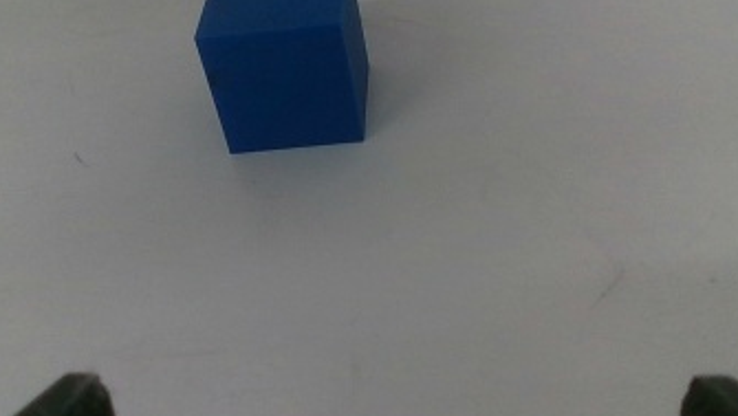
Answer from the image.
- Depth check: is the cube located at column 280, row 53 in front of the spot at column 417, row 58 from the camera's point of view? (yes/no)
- yes
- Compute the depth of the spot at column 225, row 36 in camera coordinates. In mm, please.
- roughly 330 millimeters
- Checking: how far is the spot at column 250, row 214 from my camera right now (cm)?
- roughly 33.6 centimeters
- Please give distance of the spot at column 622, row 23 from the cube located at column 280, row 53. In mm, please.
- roughly 142 millimeters
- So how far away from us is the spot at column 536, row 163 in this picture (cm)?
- roughly 33.4 centimeters
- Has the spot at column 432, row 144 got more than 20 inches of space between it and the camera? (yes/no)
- no
